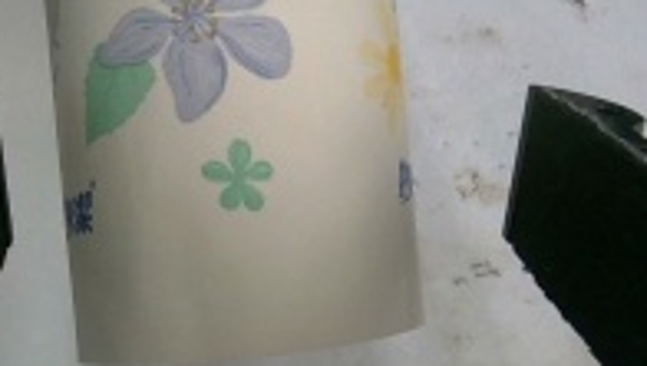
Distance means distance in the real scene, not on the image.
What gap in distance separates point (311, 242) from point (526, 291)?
0.511ft

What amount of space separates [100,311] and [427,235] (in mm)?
153

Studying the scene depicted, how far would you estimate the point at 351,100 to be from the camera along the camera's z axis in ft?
0.309

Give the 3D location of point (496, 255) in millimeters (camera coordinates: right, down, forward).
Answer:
(52, 23, 236)

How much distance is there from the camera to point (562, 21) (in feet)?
1.020

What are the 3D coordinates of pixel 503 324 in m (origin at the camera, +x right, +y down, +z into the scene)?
(0.051, 0.042, 0.223)

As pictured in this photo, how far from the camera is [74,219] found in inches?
3.62

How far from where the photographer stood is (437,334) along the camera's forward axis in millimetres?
216

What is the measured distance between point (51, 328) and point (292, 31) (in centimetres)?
13.3

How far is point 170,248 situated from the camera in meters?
0.089

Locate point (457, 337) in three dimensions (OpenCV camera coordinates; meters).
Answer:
(0.037, 0.045, 0.216)

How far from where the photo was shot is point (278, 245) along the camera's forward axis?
0.089 m

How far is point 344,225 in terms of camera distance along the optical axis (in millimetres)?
93

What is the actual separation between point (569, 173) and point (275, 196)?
0.033m

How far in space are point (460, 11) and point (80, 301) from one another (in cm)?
23.7

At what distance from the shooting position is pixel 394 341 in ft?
0.692

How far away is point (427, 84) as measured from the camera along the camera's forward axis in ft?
0.895
